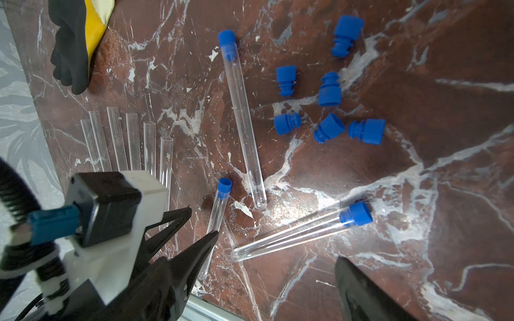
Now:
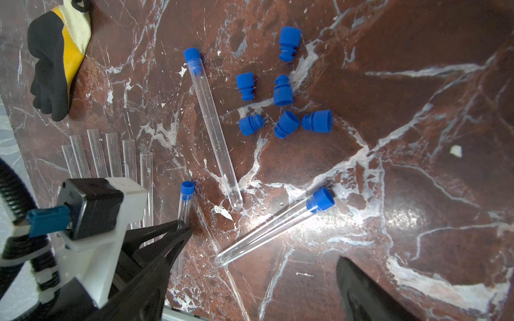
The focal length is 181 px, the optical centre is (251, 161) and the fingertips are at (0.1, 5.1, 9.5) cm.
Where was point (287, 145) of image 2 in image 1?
[325, 150]
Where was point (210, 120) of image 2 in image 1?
[240, 112]
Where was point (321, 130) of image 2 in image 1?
[371, 142]
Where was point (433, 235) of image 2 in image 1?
[485, 270]
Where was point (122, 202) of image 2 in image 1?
[139, 203]
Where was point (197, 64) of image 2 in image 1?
[232, 50]
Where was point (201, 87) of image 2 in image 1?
[233, 75]
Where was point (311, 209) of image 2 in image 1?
[346, 223]
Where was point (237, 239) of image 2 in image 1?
[256, 238]
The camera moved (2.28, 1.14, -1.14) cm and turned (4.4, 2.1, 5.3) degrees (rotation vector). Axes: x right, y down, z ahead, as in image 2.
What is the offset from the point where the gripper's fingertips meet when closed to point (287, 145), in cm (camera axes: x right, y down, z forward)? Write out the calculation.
In image 1: (325, 150)
Lens distortion: small
Corrected for the turn = (325, 150) rotated by (-4.4, -2.1, -5.3) degrees = (316, 158)
Parallax in x = 316 - 287 = 29 px
Pixels from centre = 316 - 251 = 65 px
Depth = (focal length * move right - pixels from centre * move ahead) / parallax = (181 * 2.28 - 65 * (-1.14)) / 29 = (412.68 - (-74.1)) / 29 = 486.78 / 29 = 16.8 cm
Right of the camera = (x - centre x) * depth / focal length = (287 - 251) * 16.8 / 181 = 3.3 cm
Down from the camera = (y - centre y) * depth / focal length = (145 - 161) * 16.8 / 181 = -1.5 cm
Offset = (right, down, depth) - fingertips = (3.3, -1.5, 16.8) - (0.1, 5.1, 9.5) = (3.2, -6.6, 7.3) cm
Would the fingertips close on that exact spot? no
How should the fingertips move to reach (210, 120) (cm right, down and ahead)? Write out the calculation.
In image 1: (240, 112)
Lens distortion: small
Corrected for the turn = (240, 112) rotated by (-4.4, -2.1, -5.3) degrees = (230, 128)
Parallax in x = 230 - 210 = 20 px
Pixels from centre = 230 - 251 = -21 px
Depth = (focal length * move right - pixels from centre * move ahead) / parallax = (181 * 2.28 - (-21) * (-1.14)) / 20 = (412.68 - 23.94) / 20 = 388.74 / 20 = 19.4 cm
Right of the camera: about -4.3 cm
Down from the camera: about -4.1 cm
Offset = (right, down, depth) - fingertips = (-4.3, -4.1, 19.4) - (0.1, 5.1, 9.5) = (-4.4, -9.2, 9.9) cm
Would the fingertips close on that exact spot? no
